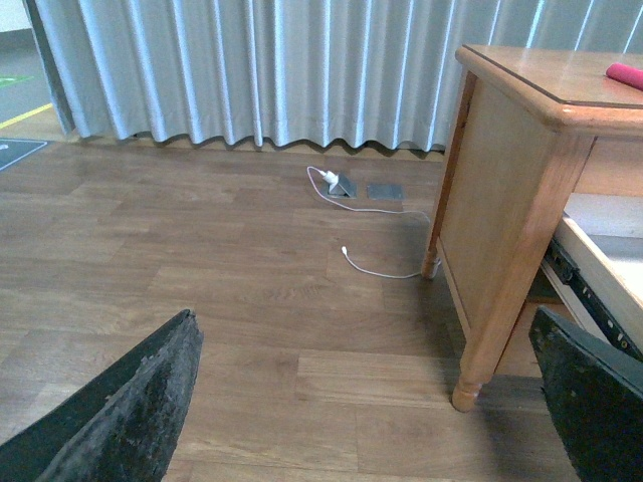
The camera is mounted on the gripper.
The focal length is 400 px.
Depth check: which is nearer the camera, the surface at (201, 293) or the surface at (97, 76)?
The surface at (201, 293) is nearer the lens.
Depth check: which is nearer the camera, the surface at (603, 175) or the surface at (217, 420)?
The surface at (603, 175) is nearer the lens.
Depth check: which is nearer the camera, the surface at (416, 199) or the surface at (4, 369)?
The surface at (4, 369) is nearer the lens.
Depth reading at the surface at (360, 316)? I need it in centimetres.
I'd say 89.0 cm.
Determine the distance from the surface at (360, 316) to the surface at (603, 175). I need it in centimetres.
Looks like 56.8 cm.
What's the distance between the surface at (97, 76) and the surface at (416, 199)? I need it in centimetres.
Roughly 126.6 cm in a straight line.
